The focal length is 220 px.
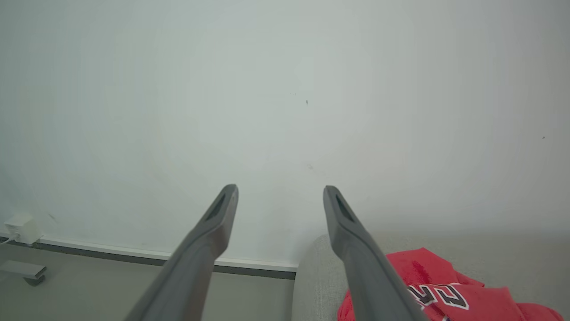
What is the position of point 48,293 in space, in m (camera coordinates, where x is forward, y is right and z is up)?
(0.701, -0.784, -0.393)

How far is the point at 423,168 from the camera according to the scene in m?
0.527

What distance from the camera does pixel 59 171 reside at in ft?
2.183

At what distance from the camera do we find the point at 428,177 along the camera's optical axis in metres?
0.536

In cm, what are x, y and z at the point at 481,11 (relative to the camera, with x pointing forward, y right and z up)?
(36.6, 37.9, 31.2)

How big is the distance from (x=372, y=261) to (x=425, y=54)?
51.5 cm

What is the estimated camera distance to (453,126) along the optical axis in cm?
47.0

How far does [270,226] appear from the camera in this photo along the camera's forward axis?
0.673 m

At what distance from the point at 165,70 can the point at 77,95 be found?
0.872 feet

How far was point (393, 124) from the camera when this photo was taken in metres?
0.488

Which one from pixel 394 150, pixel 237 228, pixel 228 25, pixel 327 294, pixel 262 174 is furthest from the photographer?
pixel 237 228

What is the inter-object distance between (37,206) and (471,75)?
135.1 centimetres

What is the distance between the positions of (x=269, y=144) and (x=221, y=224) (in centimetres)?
47.7

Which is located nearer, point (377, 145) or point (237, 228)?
point (377, 145)

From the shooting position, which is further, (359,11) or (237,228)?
(237,228)

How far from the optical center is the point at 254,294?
724 mm

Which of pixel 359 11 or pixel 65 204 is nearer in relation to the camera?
pixel 359 11

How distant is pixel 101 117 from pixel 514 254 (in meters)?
0.992

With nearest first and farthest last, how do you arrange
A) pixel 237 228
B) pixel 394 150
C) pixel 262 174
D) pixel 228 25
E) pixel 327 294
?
pixel 327 294, pixel 228 25, pixel 394 150, pixel 262 174, pixel 237 228

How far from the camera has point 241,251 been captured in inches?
29.14

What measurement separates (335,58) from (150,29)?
399 millimetres

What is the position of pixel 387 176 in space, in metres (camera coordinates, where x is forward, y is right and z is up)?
(0.550, 0.280, 0.006)

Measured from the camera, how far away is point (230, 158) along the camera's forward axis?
578 mm
